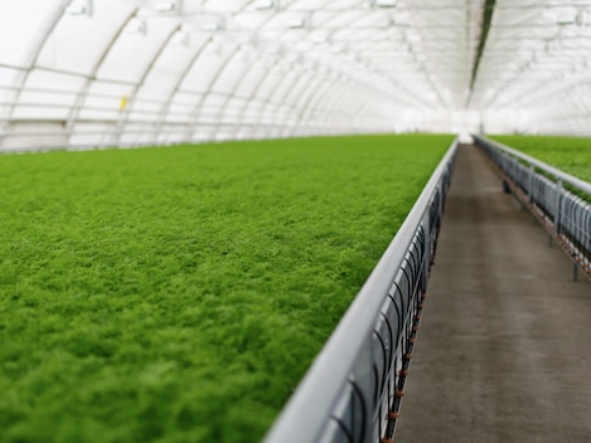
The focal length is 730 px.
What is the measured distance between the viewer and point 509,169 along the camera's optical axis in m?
16.8

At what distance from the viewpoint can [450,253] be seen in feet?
37.1

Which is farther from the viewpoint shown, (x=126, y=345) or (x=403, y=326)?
(x=403, y=326)

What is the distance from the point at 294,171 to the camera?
450 inches

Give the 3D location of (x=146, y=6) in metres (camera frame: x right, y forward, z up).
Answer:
(-4.76, 23.15, 6.88)

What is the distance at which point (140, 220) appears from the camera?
600 centimetres

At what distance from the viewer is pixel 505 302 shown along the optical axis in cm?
832

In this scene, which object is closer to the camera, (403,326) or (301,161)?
(403,326)

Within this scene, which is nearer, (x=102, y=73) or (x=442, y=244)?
(x=442, y=244)

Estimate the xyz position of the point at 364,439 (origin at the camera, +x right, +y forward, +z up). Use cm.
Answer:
(22, 232, -70)

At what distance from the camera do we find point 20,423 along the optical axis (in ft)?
6.67

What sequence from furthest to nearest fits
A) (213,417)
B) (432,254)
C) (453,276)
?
(453,276), (432,254), (213,417)

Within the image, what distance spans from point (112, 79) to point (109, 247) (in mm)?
23554

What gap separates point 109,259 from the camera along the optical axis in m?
4.36

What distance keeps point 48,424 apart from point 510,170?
51.2 feet

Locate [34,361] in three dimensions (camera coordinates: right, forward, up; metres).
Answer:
(-0.92, 2.55, -0.50)

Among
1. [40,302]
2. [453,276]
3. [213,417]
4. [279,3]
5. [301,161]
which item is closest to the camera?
[213,417]

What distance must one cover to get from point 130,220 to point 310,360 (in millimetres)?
3739

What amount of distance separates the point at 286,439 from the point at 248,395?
2.77 feet

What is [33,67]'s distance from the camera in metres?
21.1

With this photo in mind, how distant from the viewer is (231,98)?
39.7 m

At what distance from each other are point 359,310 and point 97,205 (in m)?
5.38

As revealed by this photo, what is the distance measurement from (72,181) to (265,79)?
34.7 m
